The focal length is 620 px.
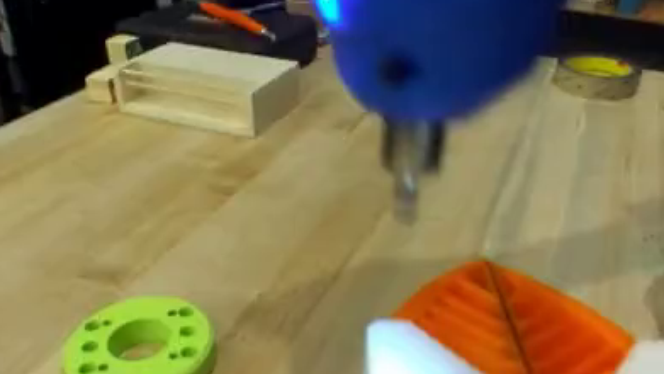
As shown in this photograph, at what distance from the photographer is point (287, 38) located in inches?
31.55

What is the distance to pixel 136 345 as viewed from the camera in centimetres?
39.0

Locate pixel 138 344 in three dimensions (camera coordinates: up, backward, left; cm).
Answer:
(-10.1, -39.1, 12.4)

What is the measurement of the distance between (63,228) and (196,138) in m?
0.196

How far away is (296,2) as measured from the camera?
3.027 ft

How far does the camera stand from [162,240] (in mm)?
503

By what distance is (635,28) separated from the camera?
212.7cm

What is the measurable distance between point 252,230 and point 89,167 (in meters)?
0.206

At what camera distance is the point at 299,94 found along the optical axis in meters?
0.794

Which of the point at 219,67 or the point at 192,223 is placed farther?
the point at 219,67

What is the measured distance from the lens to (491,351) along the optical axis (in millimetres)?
131

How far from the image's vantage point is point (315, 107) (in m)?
0.754

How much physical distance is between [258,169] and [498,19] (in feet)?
1.778

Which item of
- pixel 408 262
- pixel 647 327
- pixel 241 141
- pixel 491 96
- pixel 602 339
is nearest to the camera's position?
pixel 491 96

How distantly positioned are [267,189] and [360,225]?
0.104 m

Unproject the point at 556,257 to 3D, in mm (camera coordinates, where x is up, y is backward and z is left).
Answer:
(-56, -486, -178)

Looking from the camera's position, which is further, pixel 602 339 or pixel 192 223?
pixel 192 223

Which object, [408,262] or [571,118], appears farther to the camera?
[571,118]

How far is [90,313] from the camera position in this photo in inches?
16.69

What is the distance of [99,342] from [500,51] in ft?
1.138

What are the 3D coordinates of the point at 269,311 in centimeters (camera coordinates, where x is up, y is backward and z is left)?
(-8.7, -42.7, 4.4)

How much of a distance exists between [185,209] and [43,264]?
0.124 meters

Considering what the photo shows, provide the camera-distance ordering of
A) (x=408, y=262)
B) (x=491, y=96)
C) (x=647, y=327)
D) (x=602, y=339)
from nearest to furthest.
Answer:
(x=491, y=96), (x=602, y=339), (x=647, y=327), (x=408, y=262)
